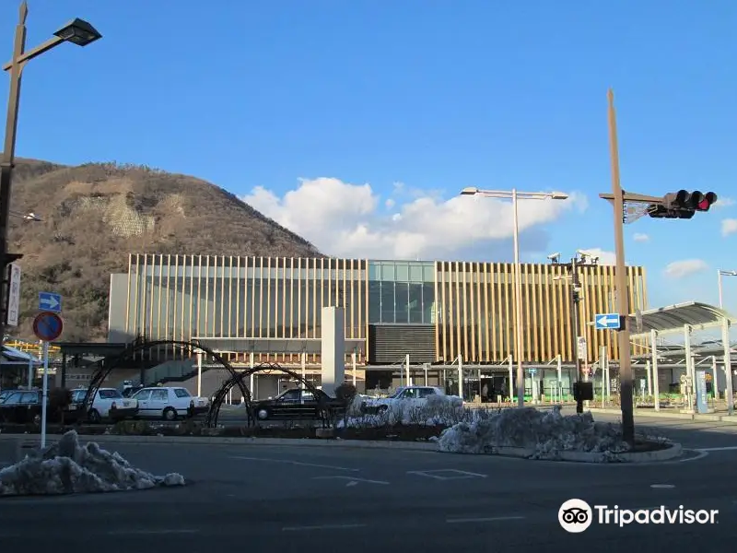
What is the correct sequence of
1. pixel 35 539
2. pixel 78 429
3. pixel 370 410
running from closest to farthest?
pixel 35 539 < pixel 78 429 < pixel 370 410

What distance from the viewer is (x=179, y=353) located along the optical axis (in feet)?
231

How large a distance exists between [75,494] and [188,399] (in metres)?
23.8

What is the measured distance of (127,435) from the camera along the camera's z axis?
23.9m

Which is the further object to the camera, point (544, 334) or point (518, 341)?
point (544, 334)

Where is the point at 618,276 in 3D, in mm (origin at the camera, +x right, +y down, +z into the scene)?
(6838, -12, 18904)

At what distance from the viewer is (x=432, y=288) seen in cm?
7479

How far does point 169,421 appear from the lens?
103ft

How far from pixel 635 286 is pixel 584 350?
4825 centimetres

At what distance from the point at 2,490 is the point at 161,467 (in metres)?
4.46

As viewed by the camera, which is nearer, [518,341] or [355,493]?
[355,493]

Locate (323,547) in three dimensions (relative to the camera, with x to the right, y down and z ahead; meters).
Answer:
(-0.49, 2.97, 7.59)

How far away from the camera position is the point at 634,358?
53.7 m

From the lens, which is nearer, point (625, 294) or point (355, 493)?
point (355, 493)

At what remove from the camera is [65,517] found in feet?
31.0

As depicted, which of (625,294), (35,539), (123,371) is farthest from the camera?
(123,371)

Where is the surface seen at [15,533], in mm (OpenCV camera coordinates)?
(-4279, 3108, 8394)

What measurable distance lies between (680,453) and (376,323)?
55.8 m

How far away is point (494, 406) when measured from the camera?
44.2 m

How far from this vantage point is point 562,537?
8009mm

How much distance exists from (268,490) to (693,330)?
30484mm

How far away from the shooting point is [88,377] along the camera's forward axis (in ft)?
202

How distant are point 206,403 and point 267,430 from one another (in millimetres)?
15015
